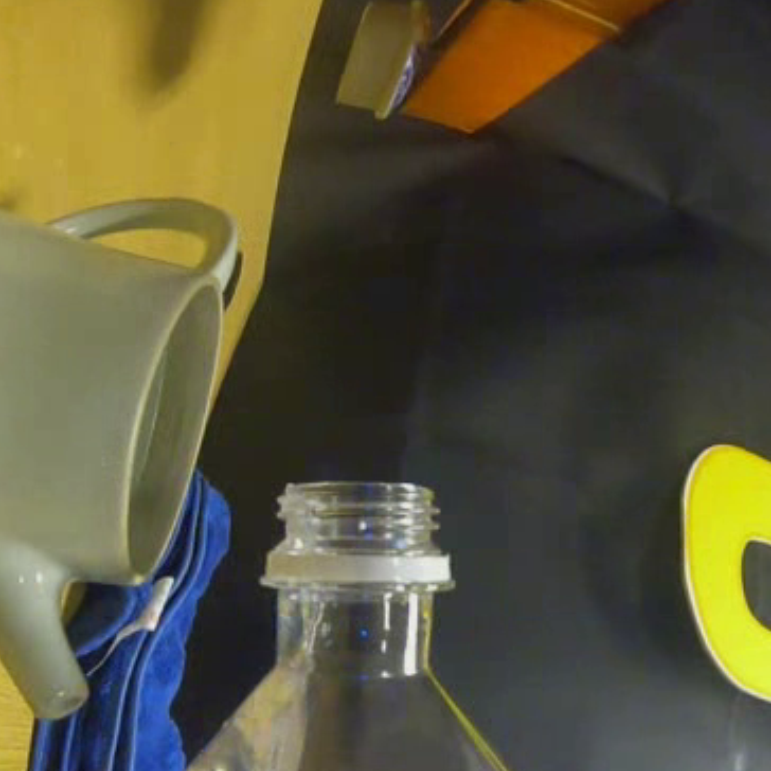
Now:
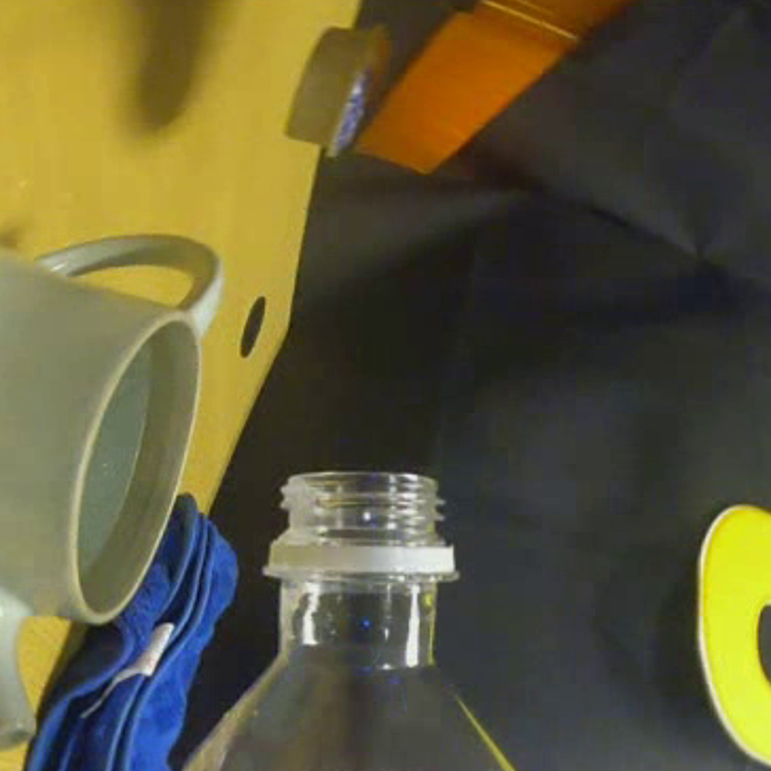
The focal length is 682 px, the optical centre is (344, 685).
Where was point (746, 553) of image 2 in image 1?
[729, 491]
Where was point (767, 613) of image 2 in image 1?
[751, 549]
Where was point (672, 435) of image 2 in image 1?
[651, 375]
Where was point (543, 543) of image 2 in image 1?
[526, 483]
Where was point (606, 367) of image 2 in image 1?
[584, 310]
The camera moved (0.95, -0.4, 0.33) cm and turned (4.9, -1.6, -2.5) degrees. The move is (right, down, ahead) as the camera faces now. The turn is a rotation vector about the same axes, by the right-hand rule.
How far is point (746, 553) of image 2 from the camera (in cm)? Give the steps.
Same point in image 1: (729, 491)
Lens distortion: too large to triangulate
Depth ≈ 56.8 cm
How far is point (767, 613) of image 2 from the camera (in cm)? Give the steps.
Same point in image 1: (751, 549)
Lens distortion: too large to triangulate
Depth ≈ 57.8 cm
